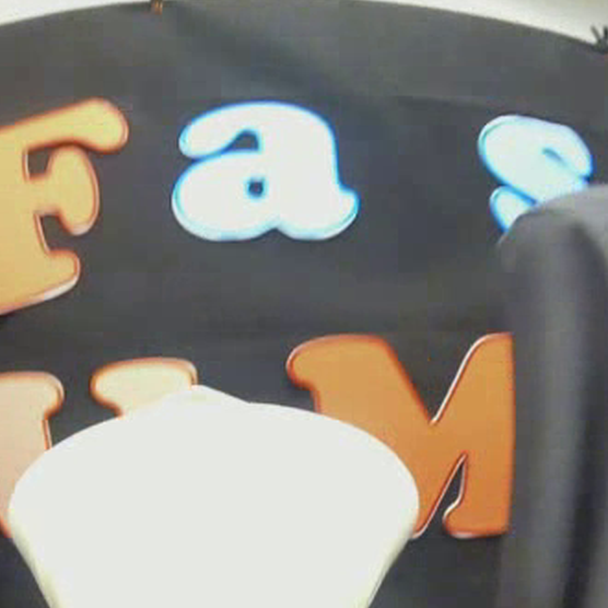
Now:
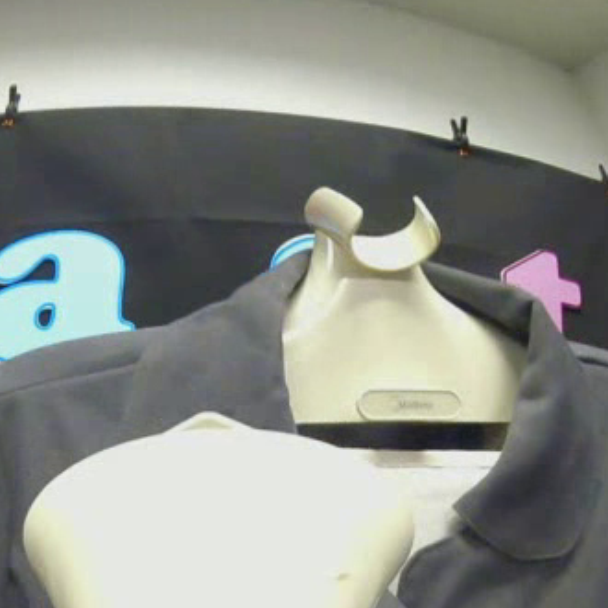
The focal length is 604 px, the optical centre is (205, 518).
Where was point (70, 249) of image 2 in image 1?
[269, 121]
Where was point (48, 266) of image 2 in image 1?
[248, 138]
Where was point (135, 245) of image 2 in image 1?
[341, 118]
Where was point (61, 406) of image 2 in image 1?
out of view
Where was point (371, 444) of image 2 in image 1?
out of view
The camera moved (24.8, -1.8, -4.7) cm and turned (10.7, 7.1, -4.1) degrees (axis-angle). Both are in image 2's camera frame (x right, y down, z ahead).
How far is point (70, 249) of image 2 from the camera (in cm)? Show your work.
Same point in image 1: (269, 121)
Lens distortion: too large to triangulate
Depth: about 82.9 cm
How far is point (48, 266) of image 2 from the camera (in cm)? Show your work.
Same point in image 1: (248, 138)
Lens distortion: too large to triangulate
Depth: about 83.1 cm
